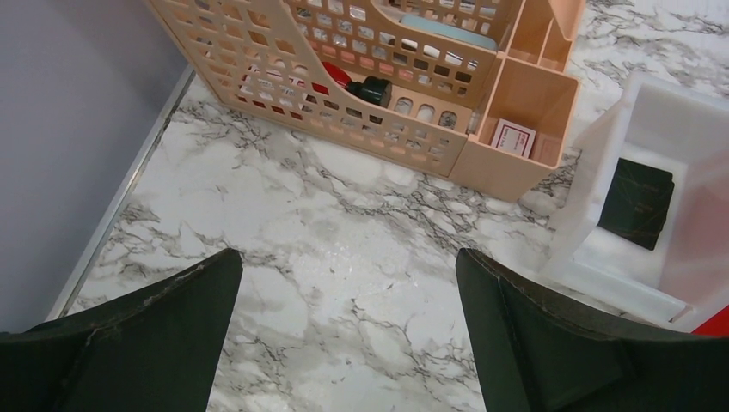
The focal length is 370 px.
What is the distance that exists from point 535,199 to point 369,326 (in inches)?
7.83

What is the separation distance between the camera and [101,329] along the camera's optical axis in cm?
7.1

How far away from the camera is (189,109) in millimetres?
395

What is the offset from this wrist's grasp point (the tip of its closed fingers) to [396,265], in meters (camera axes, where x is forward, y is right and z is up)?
(0.196, 0.034, -0.032)

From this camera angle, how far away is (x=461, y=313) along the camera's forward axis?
13.08 inches

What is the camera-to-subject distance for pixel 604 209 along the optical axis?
349 mm

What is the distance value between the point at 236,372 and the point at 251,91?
0.838ft

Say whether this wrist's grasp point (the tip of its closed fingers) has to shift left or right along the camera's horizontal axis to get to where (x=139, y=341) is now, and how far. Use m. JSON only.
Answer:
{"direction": "left", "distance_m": 0.043}

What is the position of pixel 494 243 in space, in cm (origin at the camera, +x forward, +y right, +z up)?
(34.8, 11.9, -3.1)

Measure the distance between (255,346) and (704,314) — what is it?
1.187ft

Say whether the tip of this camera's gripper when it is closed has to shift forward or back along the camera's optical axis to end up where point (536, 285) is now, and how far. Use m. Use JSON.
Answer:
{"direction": "back", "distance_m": 0.045}

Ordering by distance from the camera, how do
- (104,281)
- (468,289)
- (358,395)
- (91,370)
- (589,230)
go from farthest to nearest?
(104,281) > (358,395) > (589,230) > (468,289) > (91,370)

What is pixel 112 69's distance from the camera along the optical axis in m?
0.355

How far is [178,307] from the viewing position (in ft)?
0.321

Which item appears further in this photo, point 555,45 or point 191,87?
point 191,87

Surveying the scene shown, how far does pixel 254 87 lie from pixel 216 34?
0.062m

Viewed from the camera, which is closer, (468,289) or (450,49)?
(468,289)

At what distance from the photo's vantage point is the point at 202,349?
0.113 meters

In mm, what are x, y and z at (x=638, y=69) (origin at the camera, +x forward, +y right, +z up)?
(394, 289, 152)

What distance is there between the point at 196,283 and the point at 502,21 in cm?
36.8

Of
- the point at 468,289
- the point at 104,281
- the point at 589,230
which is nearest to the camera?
the point at 468,289

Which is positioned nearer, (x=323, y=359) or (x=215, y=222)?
(x=323, y=359)

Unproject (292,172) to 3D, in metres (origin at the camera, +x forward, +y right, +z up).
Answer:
(0.372, -0.075, 0.037)

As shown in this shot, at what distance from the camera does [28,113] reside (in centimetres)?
30.0

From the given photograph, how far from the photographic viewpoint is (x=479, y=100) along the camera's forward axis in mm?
362

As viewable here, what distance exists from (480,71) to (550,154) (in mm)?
97

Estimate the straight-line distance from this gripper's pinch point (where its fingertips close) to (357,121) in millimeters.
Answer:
202
